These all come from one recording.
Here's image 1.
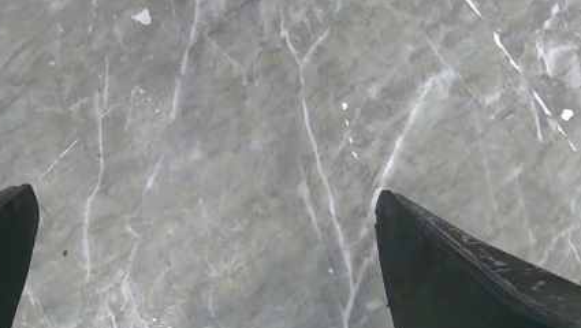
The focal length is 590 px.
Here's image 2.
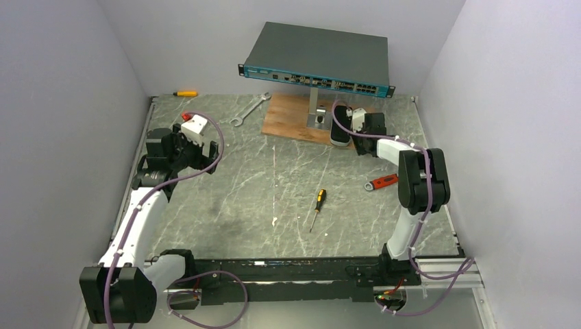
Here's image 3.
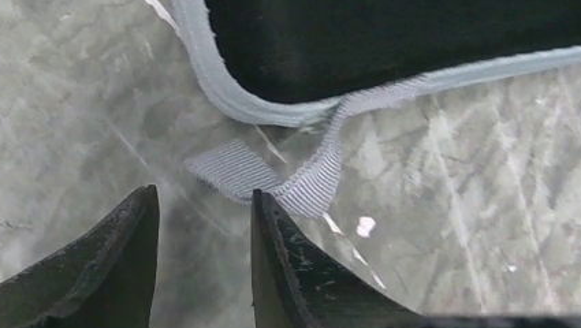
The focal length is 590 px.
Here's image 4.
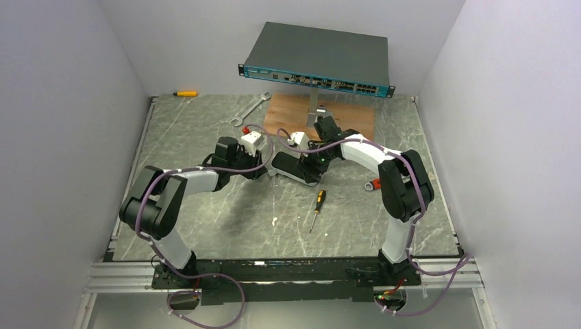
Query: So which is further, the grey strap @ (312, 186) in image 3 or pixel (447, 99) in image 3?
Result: Pixel (447, 99) in image 3.
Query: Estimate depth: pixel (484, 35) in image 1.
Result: Around 366 mm.
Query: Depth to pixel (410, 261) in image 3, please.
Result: Around 211 mm.
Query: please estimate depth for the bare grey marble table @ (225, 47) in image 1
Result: Around 358 mm.
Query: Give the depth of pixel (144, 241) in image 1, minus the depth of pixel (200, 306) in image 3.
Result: 151 mm.
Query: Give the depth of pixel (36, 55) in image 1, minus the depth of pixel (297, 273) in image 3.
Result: 260 mm.
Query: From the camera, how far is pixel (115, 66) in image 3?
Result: Around 178 mm.
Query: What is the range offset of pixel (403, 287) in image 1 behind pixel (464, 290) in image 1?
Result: Around 32 mm.
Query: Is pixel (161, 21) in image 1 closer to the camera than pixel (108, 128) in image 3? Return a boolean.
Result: False
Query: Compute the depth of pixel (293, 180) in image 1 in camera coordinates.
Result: Around 345 mm.
